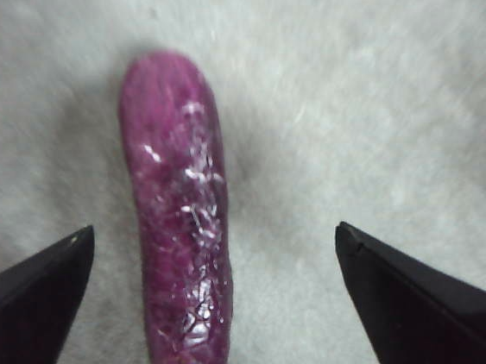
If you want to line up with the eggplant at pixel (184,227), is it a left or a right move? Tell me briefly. Left, I think.
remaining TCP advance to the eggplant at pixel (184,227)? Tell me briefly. Around 0.7 cm to go.
